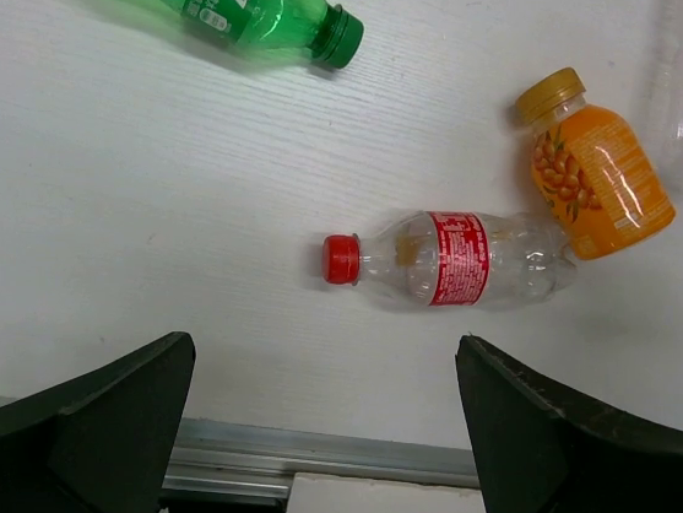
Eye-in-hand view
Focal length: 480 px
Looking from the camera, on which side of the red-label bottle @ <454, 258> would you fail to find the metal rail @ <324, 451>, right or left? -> Right
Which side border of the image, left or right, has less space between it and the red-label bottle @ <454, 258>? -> Right
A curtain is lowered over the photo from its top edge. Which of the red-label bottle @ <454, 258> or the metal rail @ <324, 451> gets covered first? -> The red-label bottle
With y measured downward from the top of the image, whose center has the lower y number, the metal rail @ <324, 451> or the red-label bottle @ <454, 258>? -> The red-label bottle
